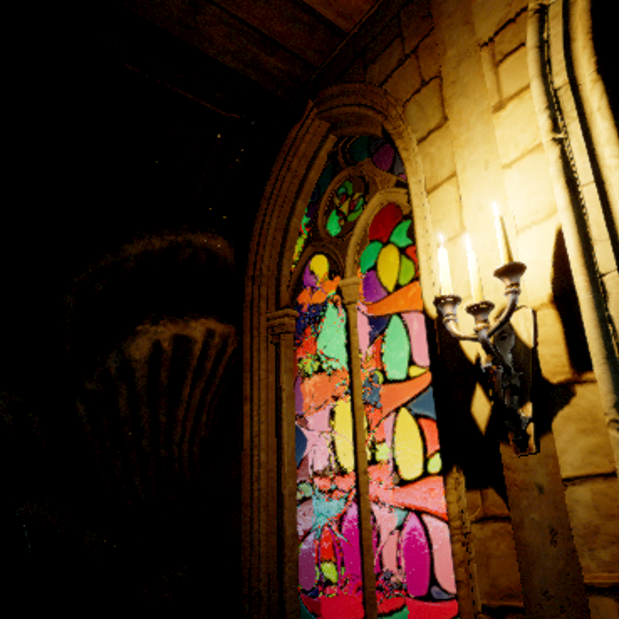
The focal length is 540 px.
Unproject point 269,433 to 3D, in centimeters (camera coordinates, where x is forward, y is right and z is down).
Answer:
(424, -31, 100)

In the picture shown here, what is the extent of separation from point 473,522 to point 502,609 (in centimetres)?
38

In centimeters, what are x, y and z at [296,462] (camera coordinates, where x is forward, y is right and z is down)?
(412, -10, 120)

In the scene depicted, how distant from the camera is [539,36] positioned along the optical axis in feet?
8.35

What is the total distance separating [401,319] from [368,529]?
456 cm

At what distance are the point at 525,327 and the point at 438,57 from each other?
198 centimetres

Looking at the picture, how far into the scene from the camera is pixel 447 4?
3.28 m

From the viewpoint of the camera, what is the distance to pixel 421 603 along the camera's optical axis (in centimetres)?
563

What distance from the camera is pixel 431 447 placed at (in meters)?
6.94

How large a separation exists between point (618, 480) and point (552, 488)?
262mm

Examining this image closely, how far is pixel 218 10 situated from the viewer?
424 centimetres

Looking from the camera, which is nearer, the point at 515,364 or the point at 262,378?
the point at 515,364

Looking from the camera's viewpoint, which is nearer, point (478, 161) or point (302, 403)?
point (478, 161)

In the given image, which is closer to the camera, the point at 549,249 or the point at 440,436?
the point at 549,249

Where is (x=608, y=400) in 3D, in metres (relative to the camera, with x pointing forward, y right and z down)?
(1.83, 1.07, 0.33)

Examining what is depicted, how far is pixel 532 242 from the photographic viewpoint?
7.76 ft

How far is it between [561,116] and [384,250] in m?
5.15

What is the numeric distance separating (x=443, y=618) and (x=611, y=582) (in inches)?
185

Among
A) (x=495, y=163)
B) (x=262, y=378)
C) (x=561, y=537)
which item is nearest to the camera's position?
(x=561, y=537)

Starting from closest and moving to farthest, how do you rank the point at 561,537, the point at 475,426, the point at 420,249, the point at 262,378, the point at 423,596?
1. the point at 561,537
2. the point at 475,426
3. the point at 420,249
4. the point at 262,378
5. the point at 423,596

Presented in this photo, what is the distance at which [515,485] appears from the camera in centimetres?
212

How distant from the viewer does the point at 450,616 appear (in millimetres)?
5728

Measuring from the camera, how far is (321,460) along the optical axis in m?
4.87
